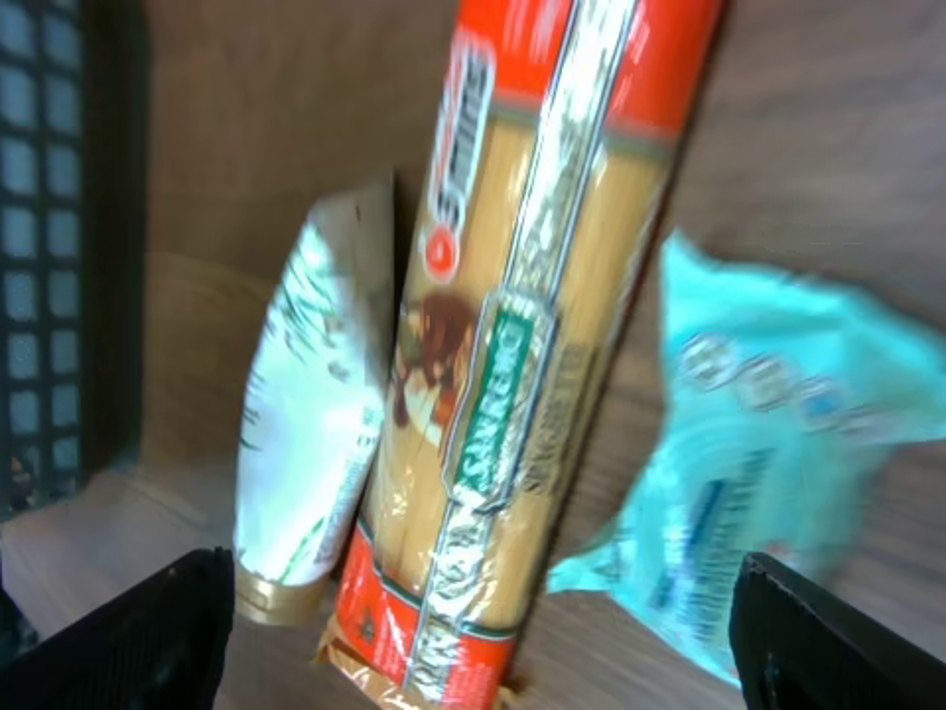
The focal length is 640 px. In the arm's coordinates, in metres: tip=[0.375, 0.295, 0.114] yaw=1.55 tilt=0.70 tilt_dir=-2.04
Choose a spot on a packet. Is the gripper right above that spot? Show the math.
Packet: pixel (814, 381)
Spot straight below the gripper: (683, 453)
Gap right in the picture ≈ 0.027 m
Gap up in the picture ≈ 0.020 m
Picture right, in the arm's axes = (cos(yaw), sin(yaw)) = (cos(1.55), sin(1.55)) = (0.021, 1.000)
Picture up, in the arm's axes = (-sin(yaw), cos(yaw)) = (-1.000, 0.021)
Move = gap right × picture right + gap up × picture up = 0.027 × (0.021, 1.000) + 0.020 × (-1.000, 0.021) = (-0.019, 0.027) m
New position = tip + move = (0.375, 0.295) + (-0.019, 0.027) = (0.356, 0.322) m
Distance to move = √((-0.019)² + 0.027²) = 0.033 m
Lined up (within 0.02 m)? 0.033 ≥ 0.02, so no
